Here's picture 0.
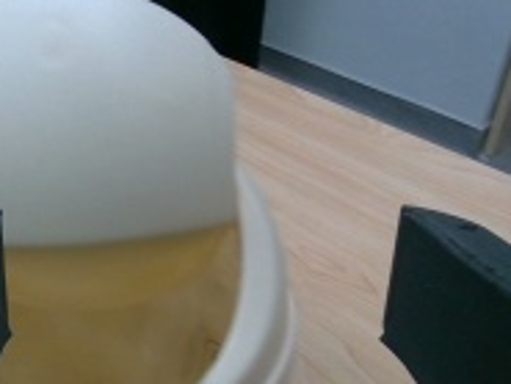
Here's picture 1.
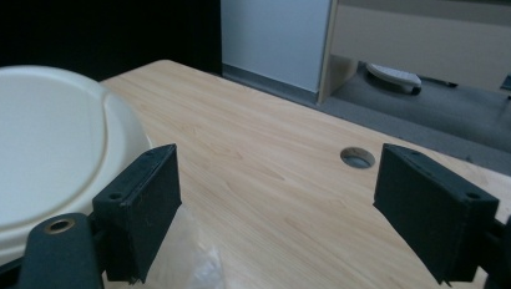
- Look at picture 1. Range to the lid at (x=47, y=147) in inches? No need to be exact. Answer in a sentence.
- The lid at (x=47, y=147) is at a depth of 6 inches.
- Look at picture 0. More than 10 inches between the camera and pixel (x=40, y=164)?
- no
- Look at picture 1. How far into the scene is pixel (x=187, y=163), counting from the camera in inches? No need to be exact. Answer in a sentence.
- From the lens, pixel (x=187, y=163) is about 15 inches away.
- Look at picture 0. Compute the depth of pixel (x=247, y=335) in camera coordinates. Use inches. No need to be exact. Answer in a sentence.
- The range from the camera to pixel (x=247, y=335) is 6 inches.
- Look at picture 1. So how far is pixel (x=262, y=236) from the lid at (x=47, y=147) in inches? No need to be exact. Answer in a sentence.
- The Euclidean distance from pixel (x=262, y=236) to the lid at (x=47, y=147) measures 8 inches.
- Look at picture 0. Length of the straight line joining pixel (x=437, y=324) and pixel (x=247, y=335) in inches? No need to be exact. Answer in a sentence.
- Pixel (x=247, y=335) lies at a distance from pixel (x=437, y=324) of about 3 inches.
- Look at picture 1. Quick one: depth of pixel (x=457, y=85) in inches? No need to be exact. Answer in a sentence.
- The camera sees pixel (x=457, y=85) at a depth of 74 inches.
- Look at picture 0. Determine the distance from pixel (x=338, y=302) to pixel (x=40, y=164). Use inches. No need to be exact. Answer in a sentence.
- Taking depth into account, pixel (x=338, y=302) and pixel (x=40, y=164) are 11 inches apart.
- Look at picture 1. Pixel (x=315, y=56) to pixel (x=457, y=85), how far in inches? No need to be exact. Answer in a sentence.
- Measured in 3D, the distance from pixel (x=315, y=56) to pixel (x=457, y=85) is 44 inches.
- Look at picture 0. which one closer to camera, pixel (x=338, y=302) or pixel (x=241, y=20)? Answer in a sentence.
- Between pixel (x=338, y=302) and pixel (x=241, y=20), the one more in the foreground is pixel (x=338, y=302).
